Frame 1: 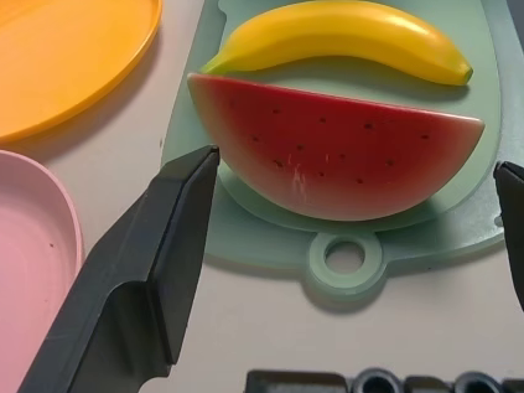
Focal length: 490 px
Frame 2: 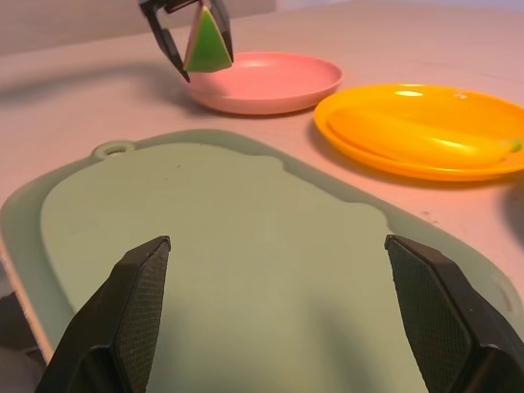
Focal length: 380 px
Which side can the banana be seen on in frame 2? Right
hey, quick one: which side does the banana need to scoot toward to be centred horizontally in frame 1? Left
